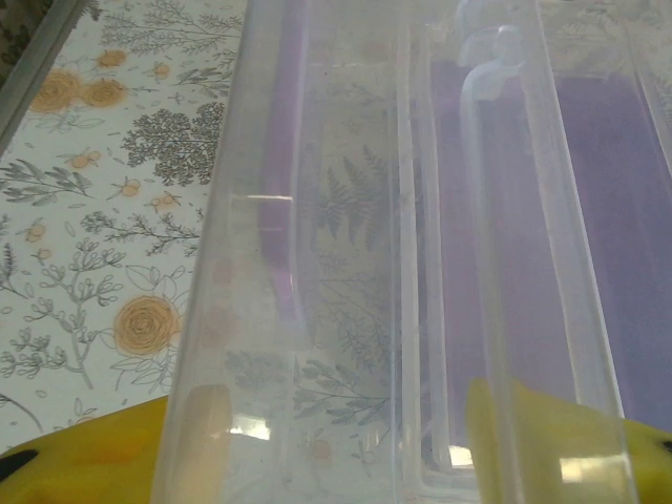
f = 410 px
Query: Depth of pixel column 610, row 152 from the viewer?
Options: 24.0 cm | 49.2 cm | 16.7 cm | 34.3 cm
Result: 34.3 cm
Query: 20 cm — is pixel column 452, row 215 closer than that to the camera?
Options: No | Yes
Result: No
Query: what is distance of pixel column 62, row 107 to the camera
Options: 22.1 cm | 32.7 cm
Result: 32.7 cm
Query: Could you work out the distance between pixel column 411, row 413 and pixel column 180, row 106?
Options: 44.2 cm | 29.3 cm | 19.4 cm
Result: 29.3 cm
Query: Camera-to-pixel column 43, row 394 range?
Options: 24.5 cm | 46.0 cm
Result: 24.5 cm
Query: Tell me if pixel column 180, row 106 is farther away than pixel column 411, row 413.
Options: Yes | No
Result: Yes
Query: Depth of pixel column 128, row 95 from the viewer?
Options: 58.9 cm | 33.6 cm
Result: 33.6 cm
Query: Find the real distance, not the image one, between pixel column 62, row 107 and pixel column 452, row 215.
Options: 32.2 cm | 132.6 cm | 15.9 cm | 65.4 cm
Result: 32.2 cm
